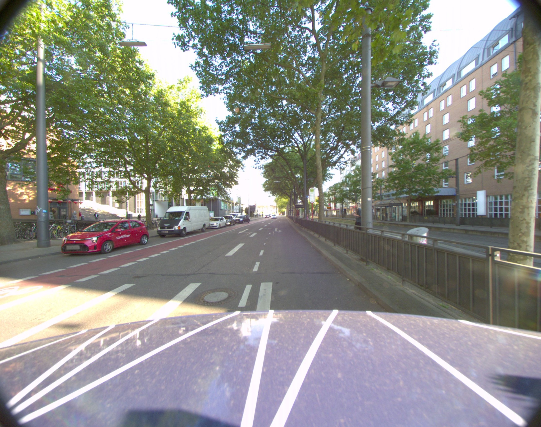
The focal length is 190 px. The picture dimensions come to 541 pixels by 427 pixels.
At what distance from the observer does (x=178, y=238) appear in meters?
14.5

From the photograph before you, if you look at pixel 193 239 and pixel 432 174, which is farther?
pixel 432 174

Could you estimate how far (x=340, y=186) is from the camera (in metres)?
47.5

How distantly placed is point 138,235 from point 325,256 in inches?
388

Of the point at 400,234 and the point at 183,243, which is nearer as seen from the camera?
the point at 183,243

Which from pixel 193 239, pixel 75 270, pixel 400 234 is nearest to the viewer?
pixel 75 270

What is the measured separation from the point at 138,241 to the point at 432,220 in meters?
27.2

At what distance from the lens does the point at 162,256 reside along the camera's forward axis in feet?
26.4

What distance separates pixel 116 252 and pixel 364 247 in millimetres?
10997

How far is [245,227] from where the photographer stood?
1002 inches

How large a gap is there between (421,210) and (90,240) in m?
49.5

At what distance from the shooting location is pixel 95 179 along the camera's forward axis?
22087 mm

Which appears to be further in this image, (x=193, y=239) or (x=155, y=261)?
(x=193, y=239)

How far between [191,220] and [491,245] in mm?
18990

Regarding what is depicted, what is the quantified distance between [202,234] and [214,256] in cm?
1073

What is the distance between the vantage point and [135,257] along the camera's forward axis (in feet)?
26.5

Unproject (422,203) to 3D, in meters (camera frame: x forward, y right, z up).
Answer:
(38.78, 30.87, 2.55)

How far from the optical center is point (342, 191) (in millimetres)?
57295

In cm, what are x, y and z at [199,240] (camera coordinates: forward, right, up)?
(1302, -495, -169)

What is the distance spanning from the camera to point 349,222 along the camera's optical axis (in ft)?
108

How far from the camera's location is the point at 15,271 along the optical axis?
6.37 metres

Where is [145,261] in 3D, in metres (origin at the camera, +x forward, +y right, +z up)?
(7.32, -4.85, -1.78)

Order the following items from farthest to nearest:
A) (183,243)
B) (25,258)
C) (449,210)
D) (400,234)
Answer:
(449,210) → (400,234) → (183,243) → (25,258)
